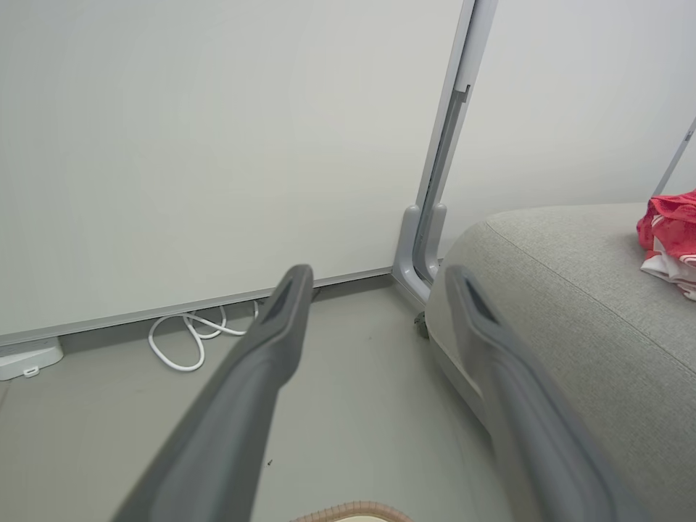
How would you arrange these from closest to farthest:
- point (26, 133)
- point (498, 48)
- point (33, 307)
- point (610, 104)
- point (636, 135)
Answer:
point (26, 133) < point (33, 307) < point (498, 48) < point (610, 104) < point (636, 135)

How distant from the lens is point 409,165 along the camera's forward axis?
27.83 inches

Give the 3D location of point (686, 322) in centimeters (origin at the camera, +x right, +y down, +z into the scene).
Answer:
(33.7, 6.3, 30.8)

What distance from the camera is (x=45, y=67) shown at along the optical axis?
42.3 centimetres

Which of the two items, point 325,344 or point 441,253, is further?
point 441,253

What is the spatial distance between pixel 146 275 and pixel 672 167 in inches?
63.44

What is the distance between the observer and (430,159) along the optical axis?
0.719m

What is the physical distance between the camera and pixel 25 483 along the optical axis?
473mm

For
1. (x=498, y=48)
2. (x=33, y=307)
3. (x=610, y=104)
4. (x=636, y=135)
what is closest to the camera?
(x=33, y=307)

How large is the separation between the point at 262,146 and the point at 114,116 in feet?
0.630

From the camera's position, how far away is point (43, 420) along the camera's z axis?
21.53 inches

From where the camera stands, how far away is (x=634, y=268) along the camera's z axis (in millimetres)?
379

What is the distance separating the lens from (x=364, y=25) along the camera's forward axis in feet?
1.736

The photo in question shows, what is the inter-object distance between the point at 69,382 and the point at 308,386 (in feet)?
1.237

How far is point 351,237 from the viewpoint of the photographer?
29.43 inches

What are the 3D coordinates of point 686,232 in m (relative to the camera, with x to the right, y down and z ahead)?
(0.372, -0.031, 0.337)

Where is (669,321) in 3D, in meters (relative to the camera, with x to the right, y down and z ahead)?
(0.323, 0.062, 0.314)

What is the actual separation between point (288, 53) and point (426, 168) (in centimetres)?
35.0

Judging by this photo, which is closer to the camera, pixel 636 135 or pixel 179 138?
pixel 179 138

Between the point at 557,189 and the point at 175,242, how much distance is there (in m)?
0.956

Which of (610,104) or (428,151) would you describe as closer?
(428,151)

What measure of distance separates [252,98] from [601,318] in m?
0.540

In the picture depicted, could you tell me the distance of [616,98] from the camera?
82.2 centimetres
